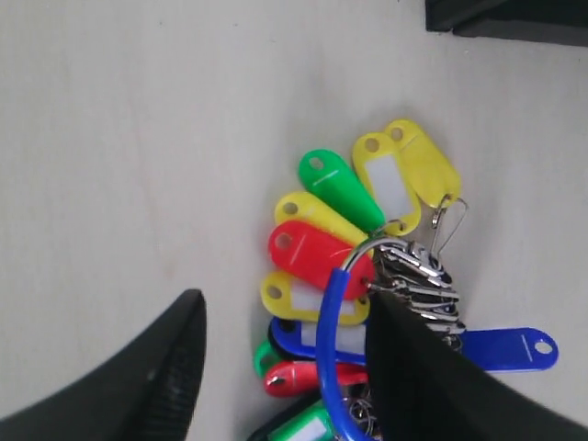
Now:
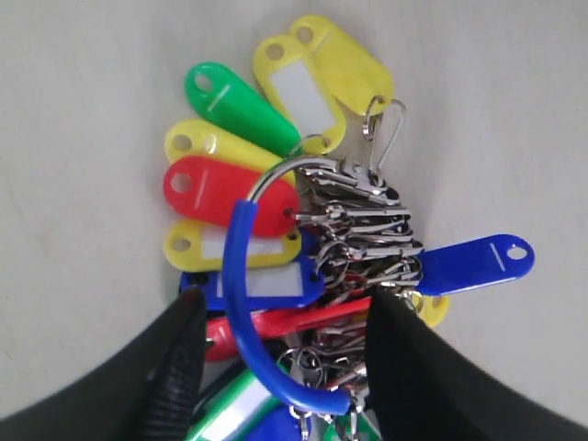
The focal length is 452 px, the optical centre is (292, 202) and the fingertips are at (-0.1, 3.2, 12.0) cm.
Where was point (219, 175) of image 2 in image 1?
[313, 239]
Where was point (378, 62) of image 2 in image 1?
[451, 165]
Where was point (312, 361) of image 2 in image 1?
[360, 412]
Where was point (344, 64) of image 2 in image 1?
[425, 164]
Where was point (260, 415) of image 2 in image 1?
out of view
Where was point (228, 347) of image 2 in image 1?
[294, 386]
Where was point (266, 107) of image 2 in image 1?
[360, 189]
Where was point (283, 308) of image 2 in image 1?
[350, 363]
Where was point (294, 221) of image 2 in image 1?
[366, 289]
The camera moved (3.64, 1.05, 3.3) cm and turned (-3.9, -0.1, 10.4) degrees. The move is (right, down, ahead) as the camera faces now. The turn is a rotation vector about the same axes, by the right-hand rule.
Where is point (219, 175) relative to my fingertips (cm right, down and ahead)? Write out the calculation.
In image 1: (313, 239)
Lens distortion: small
Without the rotation = (313, 239) rotated by (3.9, 0.1, -10.4) degrees = (317, 204)
Disparity in x = 317 − 219 = 98 px
Pixels from centre = 317 − 292 = 25 px
Depth = (focal length × move right − pixels from centre × move ahead) ÷ disparity = (452 × 3.64 − 25 × 3.3) ÷ 98 = (1645.28 − 82.5) ÷ 98 = 1562.78 ÷ 98 = 15.9 cm
Right of the camera = (x − centre x) × depth ÷ focal length = (219 − 292) × 15.9 ÷ 452 = -2.6 cm
Down from the camera = (y − centre y) × depth ÷ focal length = (175 − 202) × 15.9 ÷ 452 = -0.9 cm
From the fingertips = (right, down, depth) − fingertips = (-2.6, -0.9, 15.9) − (-0.1, 3.2, 12.0) = (-2.5, -4.1, 3.9) cm
Between the fingers? no
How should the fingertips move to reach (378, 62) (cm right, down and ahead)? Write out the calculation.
In image 1: (451, 165)
Lens distortion: small
Without the rotation = (451, 165) rotated by (3.9, 0.1, -10.4) degrees = (441, 105)
Disparity in x = 441 − 378 = 63 px
Pixels from centre = 441 − 292 = 149 px
Depth = (focal length × move right − pixels from centre × move ahead) ÷ disparity = (452 × 3.64 − 149 × 3.3) ÷ 63 = (1645.28 − 491.7) ÷ 63 = 1153.58 ÷ 63 = 18.3 cm
Right of the camera = (x − centre x) × depth ÷ focal length = (378 − 292) × 18.3 ÷ 452 = 3.5 cm
Down from the camera = (y − centre y) × depth ÷ focal length = (62 − 202) × 18.3 ÷ 452 = -5.7 cm
From the fingertips = (right, down, depth) − fingertips = (3.5, -5.7, 18.3) − (-0.1, 3.2, 12.0) = (3.6, -8.9, 6.3) cm
Between the fingers? no
